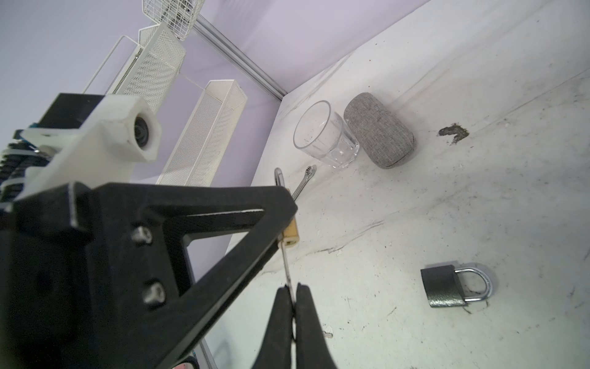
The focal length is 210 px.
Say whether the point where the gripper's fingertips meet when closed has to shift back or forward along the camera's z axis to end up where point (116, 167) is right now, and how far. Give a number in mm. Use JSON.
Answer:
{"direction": "forward", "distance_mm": 26}

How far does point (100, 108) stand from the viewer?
11.4 centimetres

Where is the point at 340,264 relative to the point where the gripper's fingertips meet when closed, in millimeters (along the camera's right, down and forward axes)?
(71, 64, 200)

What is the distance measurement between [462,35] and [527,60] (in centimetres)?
10.1

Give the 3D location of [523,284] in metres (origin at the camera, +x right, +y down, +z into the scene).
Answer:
(0.182, 0.078, 0.163)

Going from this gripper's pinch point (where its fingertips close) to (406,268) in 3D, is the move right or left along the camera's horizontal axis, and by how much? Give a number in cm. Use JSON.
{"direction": "right", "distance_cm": 12.8}

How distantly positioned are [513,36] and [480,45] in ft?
0.101

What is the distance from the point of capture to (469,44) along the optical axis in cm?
27.9

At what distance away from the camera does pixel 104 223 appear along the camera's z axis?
0.238 feet

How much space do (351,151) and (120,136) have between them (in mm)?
301

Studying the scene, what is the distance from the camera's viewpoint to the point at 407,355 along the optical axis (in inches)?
7.80

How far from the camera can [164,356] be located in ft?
0.203

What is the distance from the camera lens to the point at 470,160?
22.3 cm

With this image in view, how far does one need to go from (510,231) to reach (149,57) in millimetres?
607

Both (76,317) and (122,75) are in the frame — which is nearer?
(76,317)

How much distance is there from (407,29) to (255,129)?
487 mm

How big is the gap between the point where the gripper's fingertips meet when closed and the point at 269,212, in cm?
3.7

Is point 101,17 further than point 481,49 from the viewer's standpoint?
Yes

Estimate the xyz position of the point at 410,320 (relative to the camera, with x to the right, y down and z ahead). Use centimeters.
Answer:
(11.9, 13.4, 20.8)

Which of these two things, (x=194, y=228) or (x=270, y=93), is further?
(x=270, y=93)

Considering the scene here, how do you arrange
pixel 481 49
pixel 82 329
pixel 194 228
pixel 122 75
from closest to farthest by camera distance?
pixel 82 329 → pixel 194 228 → pixel 481 49 → pixel 122 75

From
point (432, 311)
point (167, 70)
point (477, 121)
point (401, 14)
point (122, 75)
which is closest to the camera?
point (432, 311)

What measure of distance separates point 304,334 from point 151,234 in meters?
0.066

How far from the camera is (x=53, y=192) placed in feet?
0.223

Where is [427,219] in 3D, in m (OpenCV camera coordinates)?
(0.152, 0.043, 0.232)

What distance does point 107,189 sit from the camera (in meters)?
0.078

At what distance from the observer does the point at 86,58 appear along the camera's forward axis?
1.533 ft
